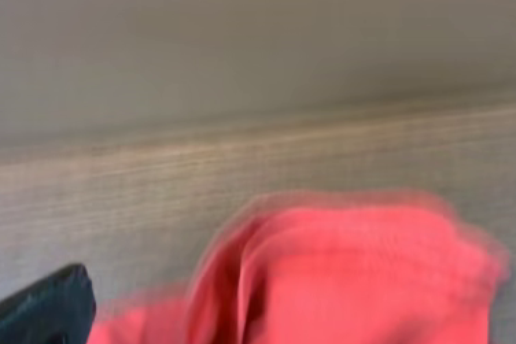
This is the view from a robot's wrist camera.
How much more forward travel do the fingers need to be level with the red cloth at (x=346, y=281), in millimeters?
About 43 mm, forward only.
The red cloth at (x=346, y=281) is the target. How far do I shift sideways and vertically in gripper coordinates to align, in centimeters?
Go 1.3 cm to the right and 4.1 cm down.
